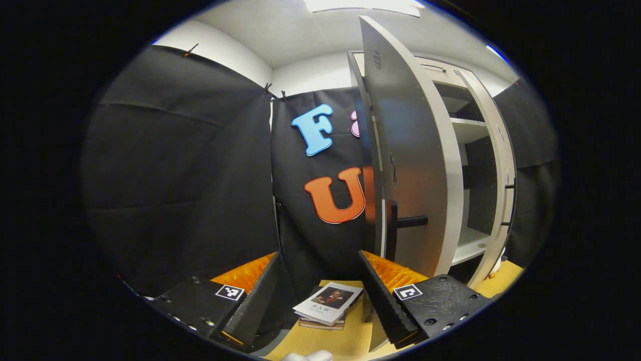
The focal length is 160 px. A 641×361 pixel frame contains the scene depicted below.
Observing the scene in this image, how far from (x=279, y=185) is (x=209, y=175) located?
1.442ft

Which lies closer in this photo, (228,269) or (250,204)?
(228,269)

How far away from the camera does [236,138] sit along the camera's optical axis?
0.624m

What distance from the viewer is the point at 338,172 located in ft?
2.813

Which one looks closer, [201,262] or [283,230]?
[201,262]

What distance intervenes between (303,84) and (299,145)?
0.852 meters

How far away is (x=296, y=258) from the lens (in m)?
0.877

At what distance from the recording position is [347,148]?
0.859 m

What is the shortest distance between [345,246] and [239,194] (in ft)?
2.071

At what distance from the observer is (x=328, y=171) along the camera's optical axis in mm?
867

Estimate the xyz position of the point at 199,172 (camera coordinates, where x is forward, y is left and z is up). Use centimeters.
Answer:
(46.0, 43.9, 4.2)

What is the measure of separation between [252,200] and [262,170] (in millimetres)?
186

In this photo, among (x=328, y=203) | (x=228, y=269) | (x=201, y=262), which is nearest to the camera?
(x=201, y=262)

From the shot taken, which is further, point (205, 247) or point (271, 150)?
point (271, 150)

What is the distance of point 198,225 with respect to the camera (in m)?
0.435

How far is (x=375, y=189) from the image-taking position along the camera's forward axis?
310 millimetres

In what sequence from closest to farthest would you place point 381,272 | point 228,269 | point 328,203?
1. point 381,272
2. point 228,269
3. point 328,203

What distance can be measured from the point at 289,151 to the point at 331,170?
271 mm

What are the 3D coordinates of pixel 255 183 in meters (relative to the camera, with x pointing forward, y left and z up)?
(0.735, 0.319, -0.005)

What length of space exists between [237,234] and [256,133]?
560 mm

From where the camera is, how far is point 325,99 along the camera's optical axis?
2.890ft

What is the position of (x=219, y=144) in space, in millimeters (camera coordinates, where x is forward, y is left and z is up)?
(538, 411, 175)

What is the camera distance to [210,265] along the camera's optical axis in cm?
43.5
